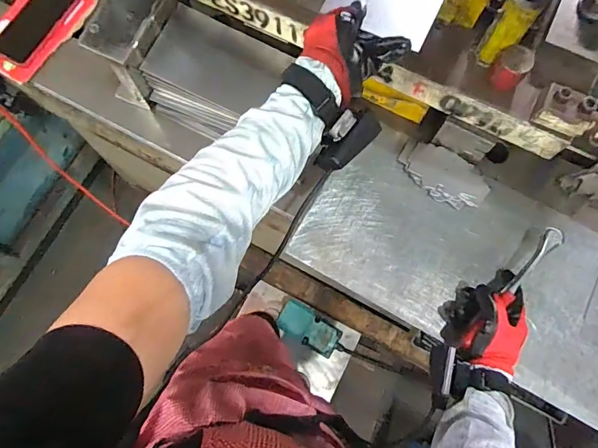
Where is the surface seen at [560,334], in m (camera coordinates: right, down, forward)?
(0.368, 0.155, 0.592)

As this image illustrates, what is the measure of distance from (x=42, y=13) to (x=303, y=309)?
948 mm

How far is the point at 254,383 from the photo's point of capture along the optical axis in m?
0.53

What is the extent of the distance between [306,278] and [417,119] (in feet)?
2.63

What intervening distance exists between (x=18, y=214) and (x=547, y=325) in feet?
5.14

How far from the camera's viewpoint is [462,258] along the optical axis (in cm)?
62.0

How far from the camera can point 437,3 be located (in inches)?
18.76

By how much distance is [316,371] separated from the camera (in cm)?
136.2

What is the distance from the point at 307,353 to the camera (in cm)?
133.7

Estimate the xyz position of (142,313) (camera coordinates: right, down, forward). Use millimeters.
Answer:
(-98, 55, 262)

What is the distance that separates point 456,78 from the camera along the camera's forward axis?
0.55m

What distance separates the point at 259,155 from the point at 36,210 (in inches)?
57.66

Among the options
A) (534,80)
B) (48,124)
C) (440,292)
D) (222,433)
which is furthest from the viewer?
(48,124)

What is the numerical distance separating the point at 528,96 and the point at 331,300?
0.94 metres

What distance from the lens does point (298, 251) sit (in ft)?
2.02

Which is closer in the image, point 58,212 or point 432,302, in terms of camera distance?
point 432,302

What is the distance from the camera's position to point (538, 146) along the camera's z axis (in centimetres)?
55.9

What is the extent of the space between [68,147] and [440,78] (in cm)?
137.4

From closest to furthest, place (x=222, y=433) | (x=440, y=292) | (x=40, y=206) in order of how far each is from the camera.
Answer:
1. (x=222, y=433)
2. (x=440, y=292)
3. (x=40, y=206)

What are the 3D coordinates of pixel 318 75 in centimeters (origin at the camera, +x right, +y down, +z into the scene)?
(1.8, -14.0, 39.8)

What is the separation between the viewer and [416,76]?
55.9 centimetres

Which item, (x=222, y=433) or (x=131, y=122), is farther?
(x=131, y=122)
